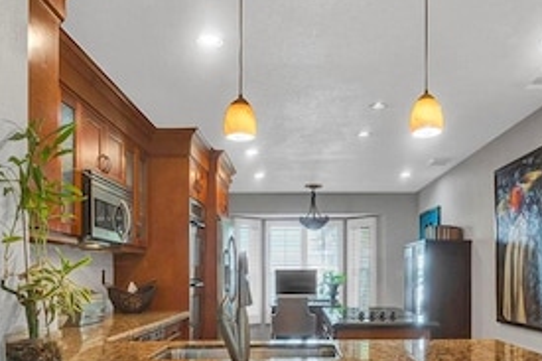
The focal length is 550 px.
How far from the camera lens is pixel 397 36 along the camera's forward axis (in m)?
2.91

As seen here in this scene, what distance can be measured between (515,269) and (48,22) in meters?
3.88

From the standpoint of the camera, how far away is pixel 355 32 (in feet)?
9.44

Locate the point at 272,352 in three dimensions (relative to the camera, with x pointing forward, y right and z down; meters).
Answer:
(2.37, 0.01, 0.78)

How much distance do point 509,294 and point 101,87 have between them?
11.9 ft

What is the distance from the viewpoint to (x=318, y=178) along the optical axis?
7.08 m

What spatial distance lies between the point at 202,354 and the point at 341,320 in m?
2.24

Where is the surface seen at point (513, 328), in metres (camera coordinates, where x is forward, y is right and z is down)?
(4.52, 2.13, 1.30)

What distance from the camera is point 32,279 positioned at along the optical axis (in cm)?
171

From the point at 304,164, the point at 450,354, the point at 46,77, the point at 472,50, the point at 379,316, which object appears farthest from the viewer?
the point at 304,164

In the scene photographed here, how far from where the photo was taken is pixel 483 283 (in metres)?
5.35

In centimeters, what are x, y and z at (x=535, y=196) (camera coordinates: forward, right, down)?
(415, 205, 14)

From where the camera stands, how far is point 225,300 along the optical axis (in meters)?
1.86

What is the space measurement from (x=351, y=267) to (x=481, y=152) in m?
3.62

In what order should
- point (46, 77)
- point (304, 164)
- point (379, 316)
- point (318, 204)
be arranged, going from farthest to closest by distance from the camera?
point (318, 204), point (304, 164), point (379, 316), point (46, 77)

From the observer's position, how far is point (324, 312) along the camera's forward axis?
17.6 feet

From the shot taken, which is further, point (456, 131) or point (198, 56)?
point (456, 131)

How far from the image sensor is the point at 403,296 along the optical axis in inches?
318

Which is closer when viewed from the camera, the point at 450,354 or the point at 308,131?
the point at 450,354

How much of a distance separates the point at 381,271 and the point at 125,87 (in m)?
5.66

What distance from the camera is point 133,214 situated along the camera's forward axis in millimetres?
4263

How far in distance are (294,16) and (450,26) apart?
30.4 inches

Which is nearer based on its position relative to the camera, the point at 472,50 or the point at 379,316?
the point at 472,50
